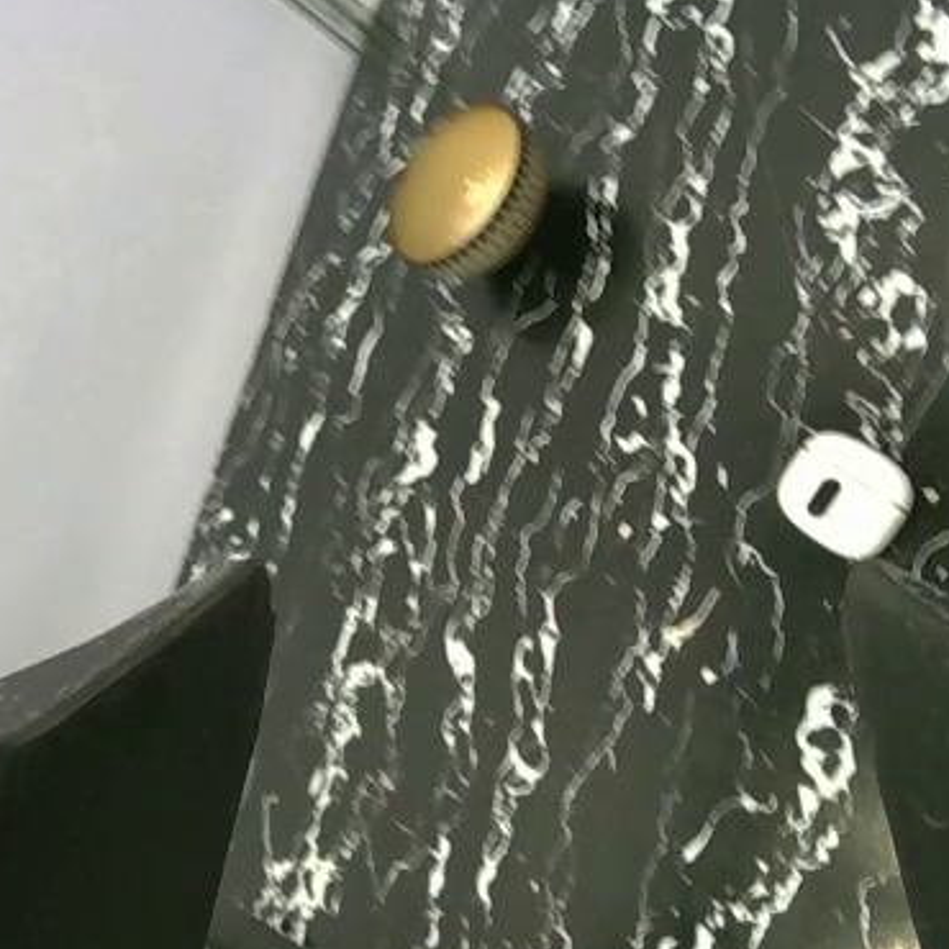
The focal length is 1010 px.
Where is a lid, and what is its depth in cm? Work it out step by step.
Position in the image: (457, 178)
Opposite edges: (405, 255), (505, 112)
Size in pixels = sqrt((505 - 405)^2 + (255 - 112)^2) = 174 px
Actual size ≈ 10.4 cm
Distance = focal length * actual size / size in pixels = 1010 * 10.4 / 174 = 60.4 cm
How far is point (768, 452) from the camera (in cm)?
47.4
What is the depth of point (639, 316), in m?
0.554
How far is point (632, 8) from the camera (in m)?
0.650
